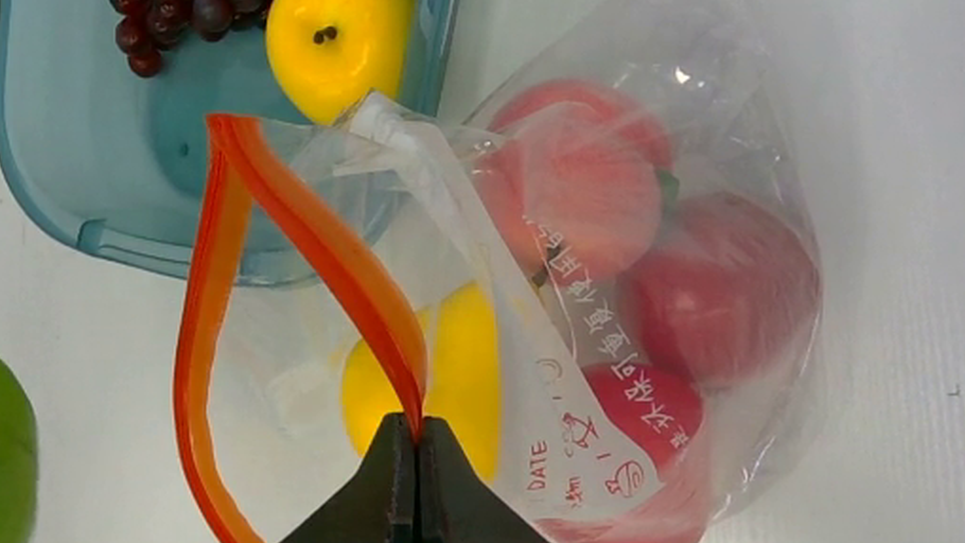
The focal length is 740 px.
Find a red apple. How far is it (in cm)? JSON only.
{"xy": [727, 290], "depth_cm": 28.8}
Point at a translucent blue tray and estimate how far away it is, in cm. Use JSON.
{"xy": [101, 144], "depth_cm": 43.4}
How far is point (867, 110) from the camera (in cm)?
31.7
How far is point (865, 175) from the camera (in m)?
0.318
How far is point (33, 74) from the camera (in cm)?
39.6
